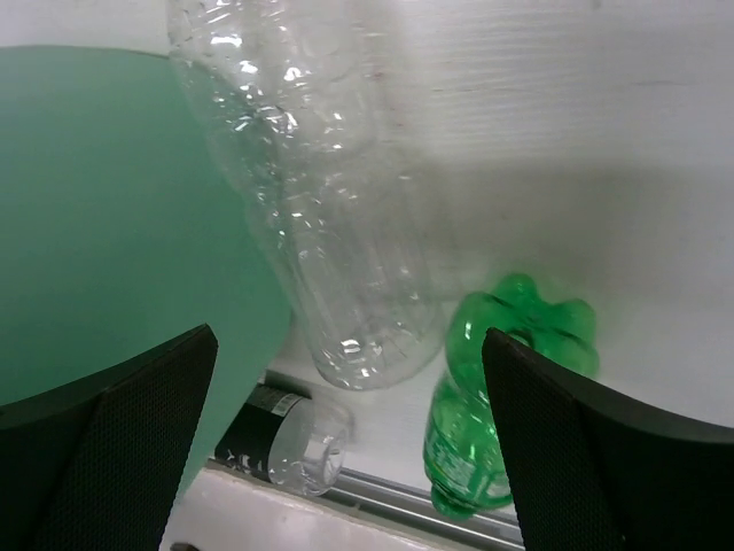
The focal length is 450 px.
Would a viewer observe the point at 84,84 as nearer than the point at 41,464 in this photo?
No

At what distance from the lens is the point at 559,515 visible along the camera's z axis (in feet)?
0.29

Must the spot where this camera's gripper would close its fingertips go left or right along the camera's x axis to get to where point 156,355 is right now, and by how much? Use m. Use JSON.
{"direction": "left", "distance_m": 0.047}

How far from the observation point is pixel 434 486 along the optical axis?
23.2 cm

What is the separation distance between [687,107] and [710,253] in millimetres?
58

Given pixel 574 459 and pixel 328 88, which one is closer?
pixel 574 459

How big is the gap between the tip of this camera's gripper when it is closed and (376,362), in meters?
0.13

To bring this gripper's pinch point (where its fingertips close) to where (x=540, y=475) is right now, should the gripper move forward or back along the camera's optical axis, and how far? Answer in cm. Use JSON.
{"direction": "back", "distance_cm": 5.1}

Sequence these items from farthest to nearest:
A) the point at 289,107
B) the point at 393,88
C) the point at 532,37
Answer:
1. the point at 289,107
2. the point at 393,88
3. the point at 532,37

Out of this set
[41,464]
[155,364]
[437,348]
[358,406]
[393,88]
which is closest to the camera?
[41,464]

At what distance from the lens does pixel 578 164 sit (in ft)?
0.55

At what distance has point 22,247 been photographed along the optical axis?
0.444ft

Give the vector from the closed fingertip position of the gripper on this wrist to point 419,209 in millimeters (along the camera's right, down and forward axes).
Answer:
(30, -50, 55)

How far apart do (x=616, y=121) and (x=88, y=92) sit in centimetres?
20.5

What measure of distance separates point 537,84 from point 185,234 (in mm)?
144

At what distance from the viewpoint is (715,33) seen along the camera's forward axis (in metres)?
0.13

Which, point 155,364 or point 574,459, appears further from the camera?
point 155,364

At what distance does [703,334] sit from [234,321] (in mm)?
206

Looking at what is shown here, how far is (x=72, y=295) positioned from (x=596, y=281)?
19.9 centimetres

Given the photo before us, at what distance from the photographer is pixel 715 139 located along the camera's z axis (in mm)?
148

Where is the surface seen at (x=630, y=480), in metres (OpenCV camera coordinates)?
(0.038, 0.029, 0.065)

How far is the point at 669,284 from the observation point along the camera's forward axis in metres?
0.18

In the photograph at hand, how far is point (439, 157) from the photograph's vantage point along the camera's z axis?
0.611 feet

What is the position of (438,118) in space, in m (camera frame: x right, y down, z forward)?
(0.028, -0.065, 0.177)

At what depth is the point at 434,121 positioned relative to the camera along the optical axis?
17.8cm

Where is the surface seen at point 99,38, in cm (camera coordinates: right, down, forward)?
(-12.8, -11.6, 21.2)

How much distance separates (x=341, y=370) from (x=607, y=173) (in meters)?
0.19
